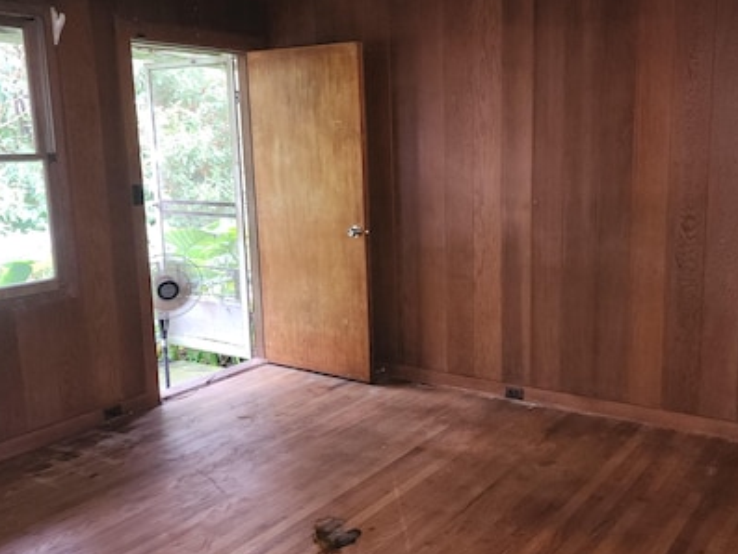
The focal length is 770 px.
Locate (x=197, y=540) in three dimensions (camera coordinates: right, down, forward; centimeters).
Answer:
(-64, 99, 295)

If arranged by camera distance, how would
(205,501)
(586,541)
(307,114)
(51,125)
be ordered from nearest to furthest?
1. (586,541)
2. (205,501)
3. (51,125)
4. (307,114)

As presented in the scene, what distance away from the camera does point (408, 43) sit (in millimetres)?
4477

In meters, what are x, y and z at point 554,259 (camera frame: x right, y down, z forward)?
(1.01, -0.10, 4.11)

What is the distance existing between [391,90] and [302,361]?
1.82 m

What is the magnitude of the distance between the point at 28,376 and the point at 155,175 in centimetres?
266

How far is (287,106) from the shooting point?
4820 millimetres

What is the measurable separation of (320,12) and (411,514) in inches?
125

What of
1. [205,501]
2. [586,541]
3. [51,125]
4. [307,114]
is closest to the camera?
[586,541]

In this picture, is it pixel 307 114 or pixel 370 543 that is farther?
pixel 307 114

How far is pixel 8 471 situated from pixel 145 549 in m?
1.16

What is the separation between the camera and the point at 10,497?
3.41 m

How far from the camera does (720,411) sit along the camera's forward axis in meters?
3.66

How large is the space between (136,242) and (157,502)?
1.59 metres

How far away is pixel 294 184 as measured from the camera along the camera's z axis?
16.0ft

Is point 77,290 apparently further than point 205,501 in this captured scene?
Yes

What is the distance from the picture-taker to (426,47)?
4.40 m

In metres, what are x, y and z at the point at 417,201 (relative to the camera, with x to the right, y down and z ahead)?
(0.30, -0.45, 4.62)

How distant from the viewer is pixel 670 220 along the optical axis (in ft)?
12.1

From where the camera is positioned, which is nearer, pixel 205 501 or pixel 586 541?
pixel 586 541

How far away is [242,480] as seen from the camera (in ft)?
11.3

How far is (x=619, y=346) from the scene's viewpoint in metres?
3.93

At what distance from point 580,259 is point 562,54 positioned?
1.07 meters
